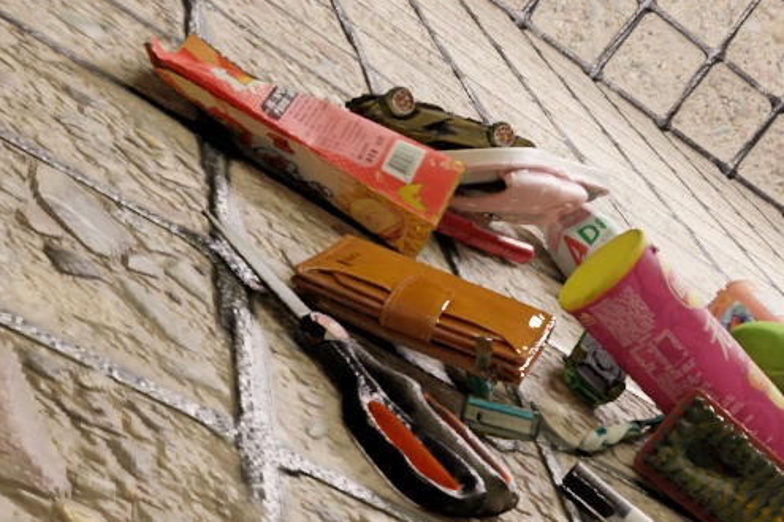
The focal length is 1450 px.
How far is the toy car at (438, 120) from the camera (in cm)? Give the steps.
Opposite edges: (366, 93), (522, 147)
Real size across the view ≈ 13.2 cm
Size in the image = sqrt((522 - 366)^2 + (147 - 93)^2) = 165 px
Depth = focal length * real size / size in the image = 1450 * 13.2 / 165 = 116.0 cm
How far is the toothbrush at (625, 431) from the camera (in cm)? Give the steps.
Opposite edges: (576, 447), (662, 417)
Real size across the view ≈ 5.9 cm
Size in the image = sqrt((662 - 576)^2 + (447 - 417)^2) = 91 px
Depth = focal length * real size / size in the image = 1450 * 5.9 / 91 = 94.0 cm
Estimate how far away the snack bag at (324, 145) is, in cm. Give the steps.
Opposite edges: (146, 47), (450, 198)
Real size across the view ≈ 21.8 cm
Size in the image = sqrt((450 - 146)^2 + (198 - 47)^2) = 339 px
Depth = focal length * real size / size in the image = 1450 * 21.8 / 339 = 93.2 cm
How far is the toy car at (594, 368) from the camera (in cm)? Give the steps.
Opposite edges: (570, 351), (618, 398)
Real size across the view ≈ 4.5 cm
Size in the image = sqrt((618 - 570)^2 + (398 - 351)^2) = 67 px
Depth = focal length * real size / size in the image = 1450 * 4.5 / 67 = 97.4 cm
